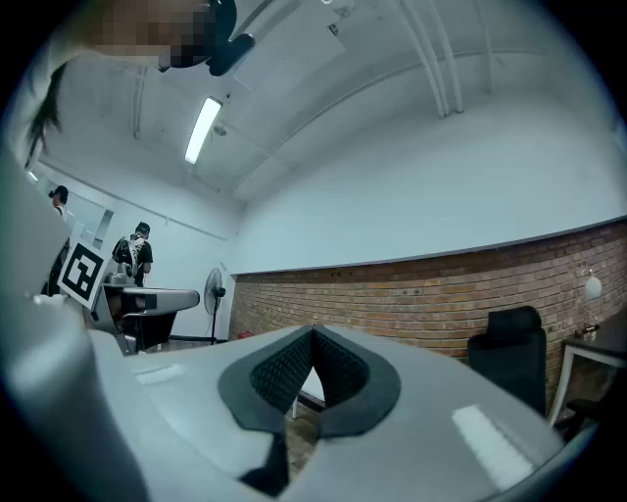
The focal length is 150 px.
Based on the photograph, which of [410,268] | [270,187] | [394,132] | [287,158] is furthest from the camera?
[270,187]

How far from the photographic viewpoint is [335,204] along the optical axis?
61.41 inches

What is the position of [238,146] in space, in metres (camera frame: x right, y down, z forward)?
(-1.263, -1.768, 2.078)

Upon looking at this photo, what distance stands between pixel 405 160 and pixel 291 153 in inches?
69.03

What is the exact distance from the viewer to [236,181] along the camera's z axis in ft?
9.659

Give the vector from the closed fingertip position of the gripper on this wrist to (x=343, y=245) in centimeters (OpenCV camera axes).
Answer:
(28.9, -9.5, 123.6)

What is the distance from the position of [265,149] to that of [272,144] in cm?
15.0

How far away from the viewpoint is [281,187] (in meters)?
2.537

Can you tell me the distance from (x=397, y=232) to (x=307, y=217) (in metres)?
1.077

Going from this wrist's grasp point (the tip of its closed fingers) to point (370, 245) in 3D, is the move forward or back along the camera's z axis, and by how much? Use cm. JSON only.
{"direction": "forward", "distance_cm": 106.3}

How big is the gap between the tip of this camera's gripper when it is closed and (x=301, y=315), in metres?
1.631

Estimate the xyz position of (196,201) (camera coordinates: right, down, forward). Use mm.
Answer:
(-2540, -1066, 2678)

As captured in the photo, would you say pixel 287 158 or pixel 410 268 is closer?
pixel 410 268

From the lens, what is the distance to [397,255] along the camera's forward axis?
100.8 centimetres

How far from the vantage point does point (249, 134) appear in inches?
72.99

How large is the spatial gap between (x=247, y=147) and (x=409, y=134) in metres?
2.388

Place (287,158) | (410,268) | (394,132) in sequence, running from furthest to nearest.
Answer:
1. (287,158)
2. (394,132)
3. (410,268)

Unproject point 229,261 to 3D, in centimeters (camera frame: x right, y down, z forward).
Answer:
(-187.9, 25.2, 310.8)

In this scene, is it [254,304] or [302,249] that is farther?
[254,304]

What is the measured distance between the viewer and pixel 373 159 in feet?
4.574

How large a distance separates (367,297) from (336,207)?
95.5cm

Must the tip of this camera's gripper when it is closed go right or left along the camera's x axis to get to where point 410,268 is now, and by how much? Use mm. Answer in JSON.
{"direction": "right", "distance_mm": 772}

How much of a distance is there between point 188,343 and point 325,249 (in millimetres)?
2982

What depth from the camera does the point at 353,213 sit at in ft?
4.519

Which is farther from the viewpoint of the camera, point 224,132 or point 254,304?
point 254,304

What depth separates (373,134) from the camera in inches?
58.60

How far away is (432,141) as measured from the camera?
995mm
